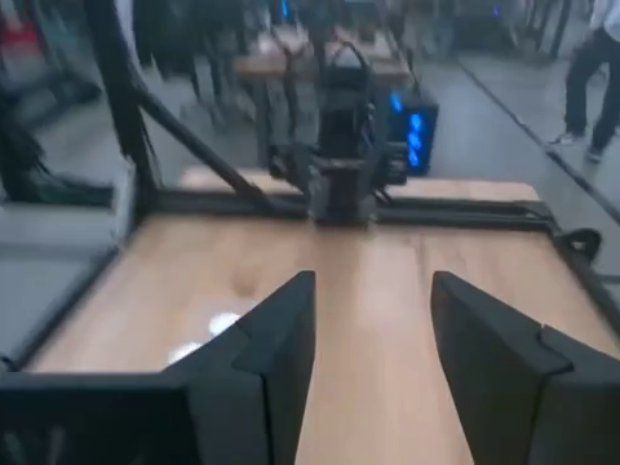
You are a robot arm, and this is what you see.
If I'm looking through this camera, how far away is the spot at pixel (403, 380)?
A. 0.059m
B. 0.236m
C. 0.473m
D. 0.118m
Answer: C
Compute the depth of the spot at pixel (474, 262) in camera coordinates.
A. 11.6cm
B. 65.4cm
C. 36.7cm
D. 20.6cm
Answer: B
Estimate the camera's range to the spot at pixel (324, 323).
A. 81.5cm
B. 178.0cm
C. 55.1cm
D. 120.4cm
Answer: C
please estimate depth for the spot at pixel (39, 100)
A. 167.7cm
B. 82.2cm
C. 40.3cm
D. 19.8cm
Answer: B
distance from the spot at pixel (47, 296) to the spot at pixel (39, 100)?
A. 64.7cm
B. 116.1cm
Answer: B
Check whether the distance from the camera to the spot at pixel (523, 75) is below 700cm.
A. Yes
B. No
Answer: A
